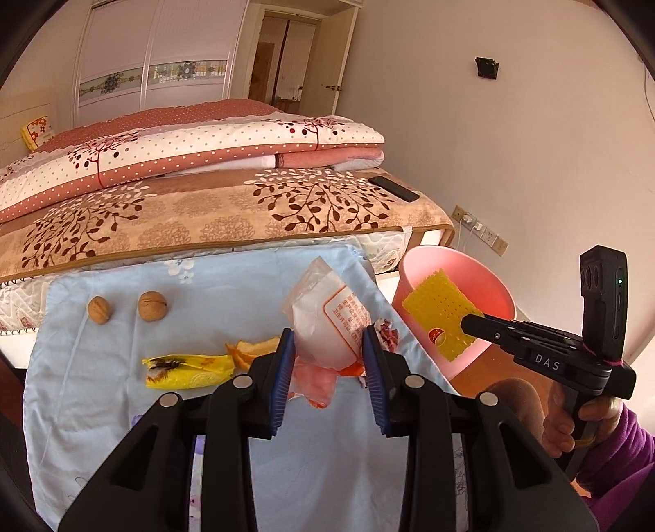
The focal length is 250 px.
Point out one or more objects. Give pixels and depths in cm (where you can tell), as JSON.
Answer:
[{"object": "bin", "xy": [495, 286], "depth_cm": 40.2}, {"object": "yellow wrapper", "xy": [188, 370], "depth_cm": 19.6}, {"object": "clear plastic bag", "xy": [327, 323]}, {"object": "net", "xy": [440, 313]}, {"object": "blue cloth", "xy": [229, 295], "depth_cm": 31.1}]

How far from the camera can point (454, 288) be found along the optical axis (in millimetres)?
221

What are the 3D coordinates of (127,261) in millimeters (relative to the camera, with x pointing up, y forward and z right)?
(15, 351, -366)

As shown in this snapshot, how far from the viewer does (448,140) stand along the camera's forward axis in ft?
4.451

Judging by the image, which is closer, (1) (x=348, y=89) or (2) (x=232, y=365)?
(2) (x=232, y=365)

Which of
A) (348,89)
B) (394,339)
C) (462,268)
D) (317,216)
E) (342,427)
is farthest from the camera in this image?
(348,89)

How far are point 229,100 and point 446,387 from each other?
1.792m

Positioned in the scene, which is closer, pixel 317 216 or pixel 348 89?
pixel 317 216

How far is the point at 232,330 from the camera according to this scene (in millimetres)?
271

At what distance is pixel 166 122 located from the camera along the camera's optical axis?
3.339ft

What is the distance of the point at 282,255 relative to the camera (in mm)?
381

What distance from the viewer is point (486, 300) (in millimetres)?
417

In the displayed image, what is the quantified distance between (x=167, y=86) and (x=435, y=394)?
2784mm

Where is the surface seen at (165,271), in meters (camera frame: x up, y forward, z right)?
(-0.002, 0.303, -0.231)

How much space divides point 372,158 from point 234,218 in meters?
0.549

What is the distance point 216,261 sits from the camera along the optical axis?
0.341 m

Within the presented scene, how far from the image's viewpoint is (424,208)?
668 millimetres

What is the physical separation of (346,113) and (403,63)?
2.969 ft
